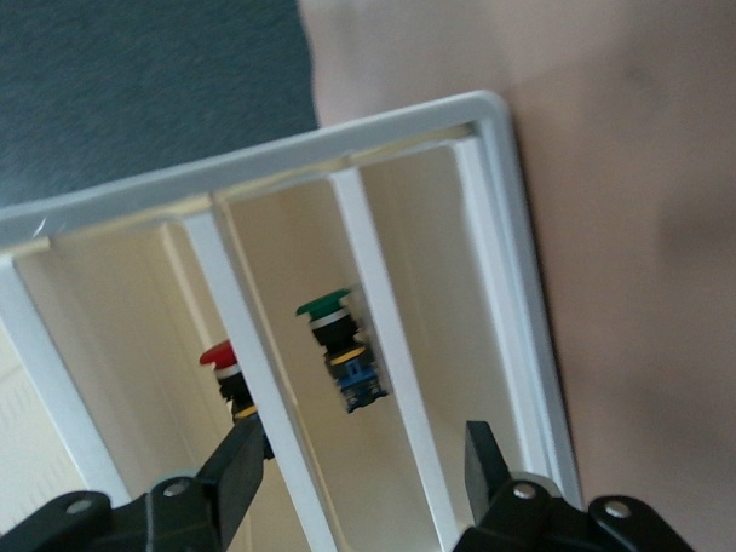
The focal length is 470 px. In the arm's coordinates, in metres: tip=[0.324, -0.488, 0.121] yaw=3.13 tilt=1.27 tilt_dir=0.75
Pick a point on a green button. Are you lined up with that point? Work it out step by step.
Green button: pixel (327, 306)
Spot straight below the gripper: (642, 335)
Gap right in the picture: about -0.138 m
Gap up in the picture: about -0.079 m, ignoring height (the point only appears above the landing spot because of the viewpoint)
Picture right, in the arm's axes = (cos(yaw), sin(yaw)) = (cos(3.13), sin(3.13)) = (-1.000, 0.012)
Picture up, in the arm's axes = (-sin(yaw), cos(yaw)) = (-0.012, -1.000)
Move = gap right * picture right + gap up * picture up = -0.138 * (-1.000, 0.012) + (-0.079) * (-0.012, -1.000) = (0.139, 0.077) m
New position = tip + move = (0.324, -0.488) + (0.139, 0.077) = (0.463, -0.411) m
Length of the move = sqrt(0.139^2 + 0.077^2) = 0.159 m
Lined up (within 0.02 m)? 0.159 >= 0.02, so no
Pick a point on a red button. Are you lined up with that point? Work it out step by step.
Red button: pixel (220, 356)
Spot straight below the gripper: (642, 335)
Gap right in the picture: about -0.127 m
Gap up in the picture: about -0.078 m
Picture right, in the arm's axes = (cos(yaw), sin(yaw)) = (cos(3.13), sin(3.13)) = (-1.000, 0.012)
Picture up, in the arm's axes = (-sin(yaw), cos(yaw)) = (-0.012, -1.000)
Move = gap right * picture right + gap up * picture up = -0.127 * (-1.000, 0.012) + (-0.078) * (-0.012, -1.000) = (0.128, 0.076) m
New position = tip + move = (0.324, -0.488) + (0.128, 0.076) = (0.452, -0.412) m
Length of the move = sqrt(0.128^2 + 0.076^2) = 0.149 m
Lined up (within 0.02 m)? 0.149 >= 0.02, so no
